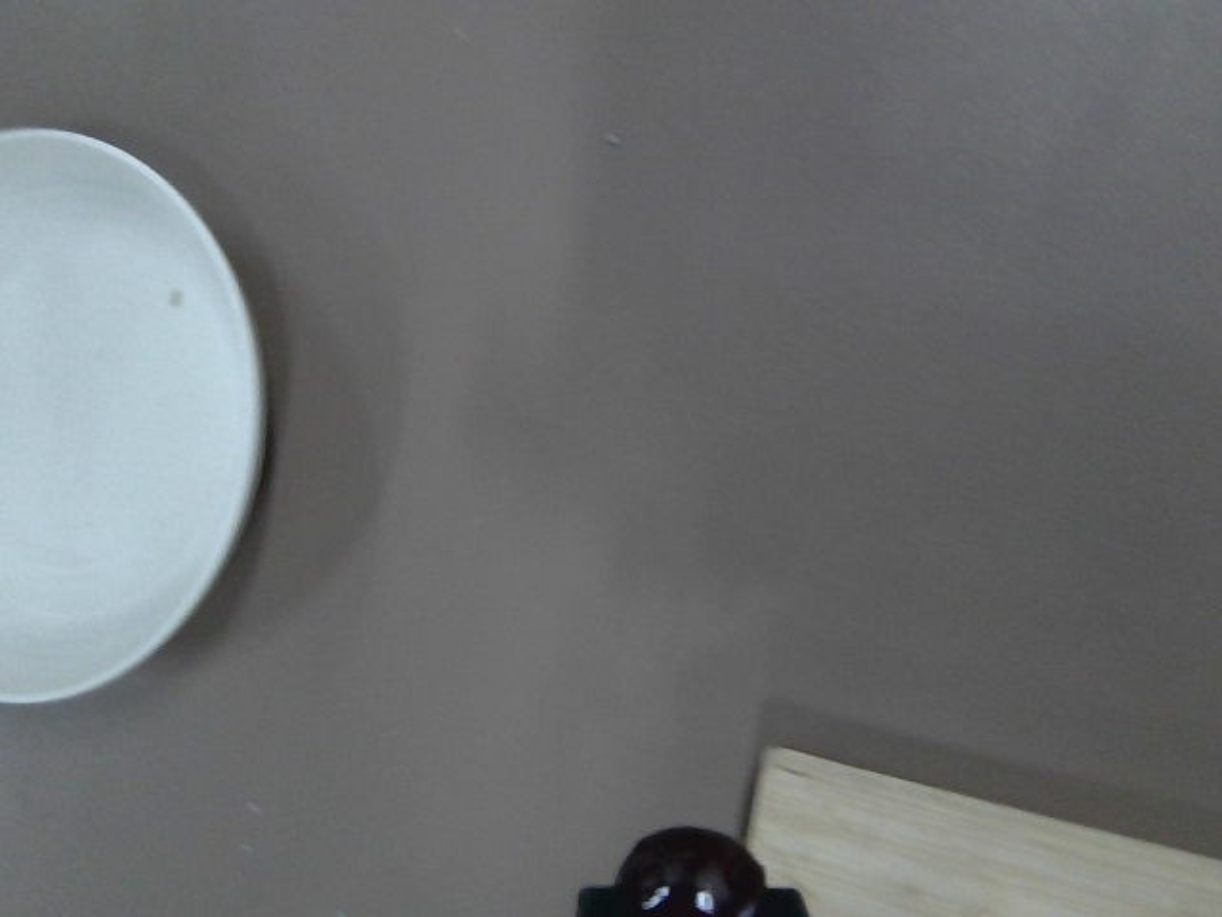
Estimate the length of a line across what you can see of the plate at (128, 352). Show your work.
Physical span: about 17.4 cm
Edge pixels: (131, 157), (131, 667)
Apparent span = 667 - 157 = 510 px
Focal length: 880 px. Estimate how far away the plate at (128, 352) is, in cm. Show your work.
Depth = focal length * physical span / apparent span = 880 * 17.4 / 510 = 30.0 cm
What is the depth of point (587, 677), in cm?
28.4
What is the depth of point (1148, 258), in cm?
24.8
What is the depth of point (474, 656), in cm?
29.3
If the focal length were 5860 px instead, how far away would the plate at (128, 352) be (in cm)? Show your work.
Depth = focal length * physical span / apparent span = 5860 * 17.4 / 510 = 199.9 cm
